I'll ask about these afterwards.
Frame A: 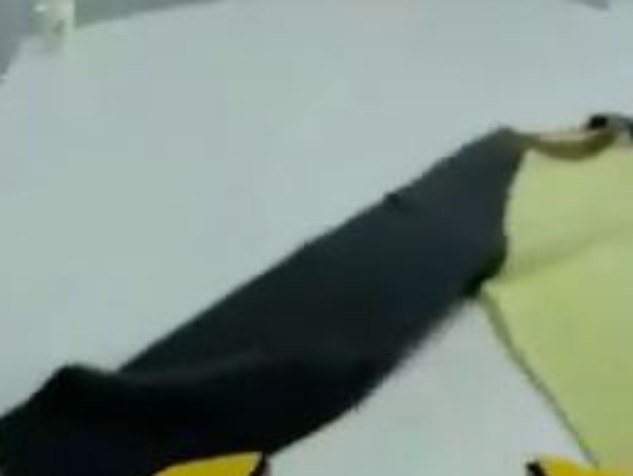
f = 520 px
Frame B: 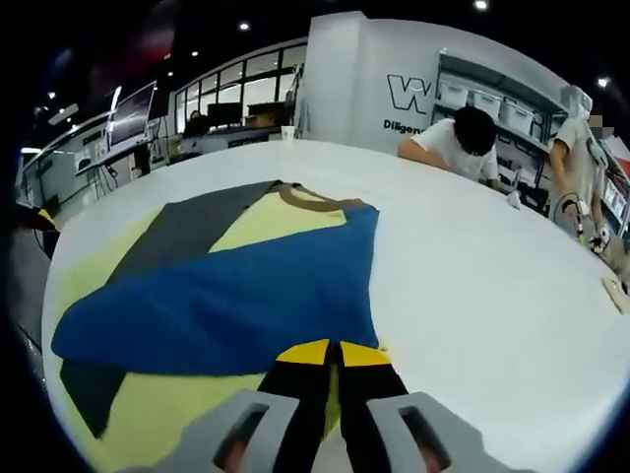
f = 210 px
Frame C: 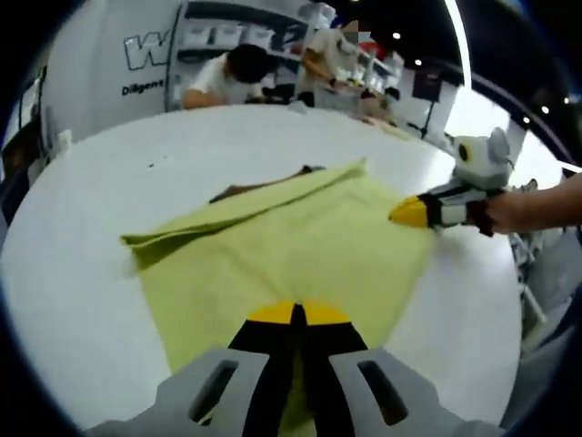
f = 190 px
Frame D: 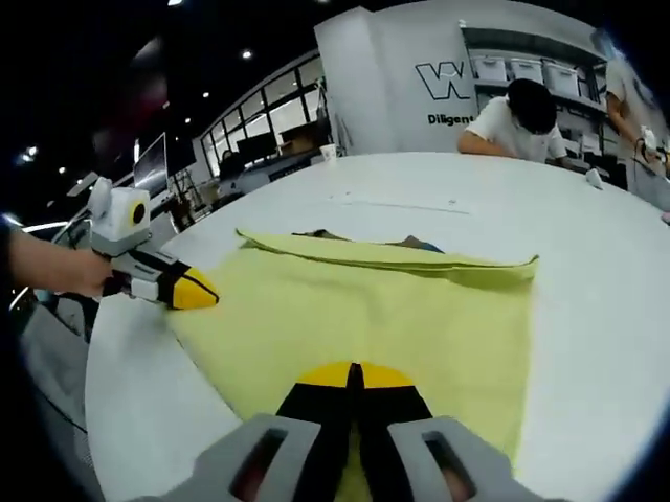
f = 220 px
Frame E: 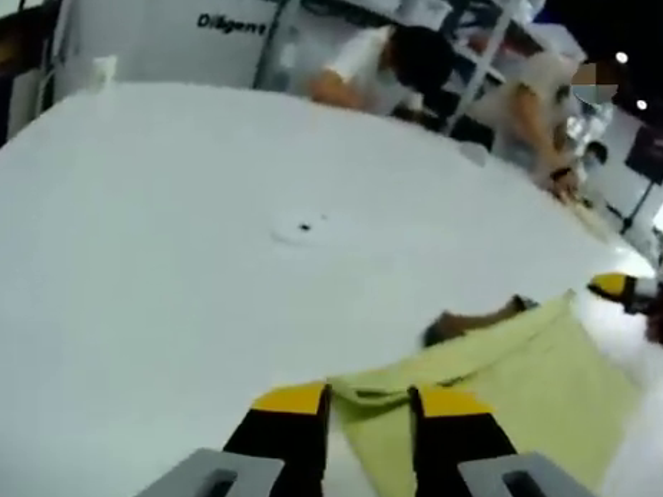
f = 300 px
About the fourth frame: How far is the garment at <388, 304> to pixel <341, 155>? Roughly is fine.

254 cm

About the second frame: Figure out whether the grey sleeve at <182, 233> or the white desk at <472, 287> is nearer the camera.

the white desk

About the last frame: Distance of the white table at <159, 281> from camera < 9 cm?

no

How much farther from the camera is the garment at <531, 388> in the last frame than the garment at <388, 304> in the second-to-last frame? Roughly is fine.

5 cm

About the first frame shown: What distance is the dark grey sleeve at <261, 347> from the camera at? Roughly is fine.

28 cm

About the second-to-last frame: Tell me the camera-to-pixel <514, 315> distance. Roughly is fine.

12 cm

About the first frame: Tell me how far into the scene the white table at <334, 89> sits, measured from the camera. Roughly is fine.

56 cm

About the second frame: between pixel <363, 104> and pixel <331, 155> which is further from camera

pixel <363, 104>

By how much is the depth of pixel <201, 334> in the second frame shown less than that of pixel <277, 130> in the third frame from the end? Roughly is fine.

36 cm

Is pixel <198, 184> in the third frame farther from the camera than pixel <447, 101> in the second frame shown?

no

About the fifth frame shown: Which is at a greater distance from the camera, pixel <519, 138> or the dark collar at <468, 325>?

pixel <519, 138>

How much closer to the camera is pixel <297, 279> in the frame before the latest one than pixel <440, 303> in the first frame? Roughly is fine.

9 cm

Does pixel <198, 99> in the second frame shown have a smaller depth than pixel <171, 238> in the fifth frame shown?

no

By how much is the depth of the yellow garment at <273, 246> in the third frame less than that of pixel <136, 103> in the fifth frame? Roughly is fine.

31 cm

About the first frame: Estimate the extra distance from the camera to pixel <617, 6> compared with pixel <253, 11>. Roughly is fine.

15 cm

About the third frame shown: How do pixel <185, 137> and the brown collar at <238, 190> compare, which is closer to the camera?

the brown collar at <238, 190>

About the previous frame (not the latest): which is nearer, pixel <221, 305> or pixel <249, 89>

pixel <221, 305>

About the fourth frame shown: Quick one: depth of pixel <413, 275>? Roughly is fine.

18 cm

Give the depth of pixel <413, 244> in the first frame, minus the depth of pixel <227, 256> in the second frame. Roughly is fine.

16 cm

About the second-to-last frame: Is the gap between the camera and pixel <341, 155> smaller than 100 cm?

no

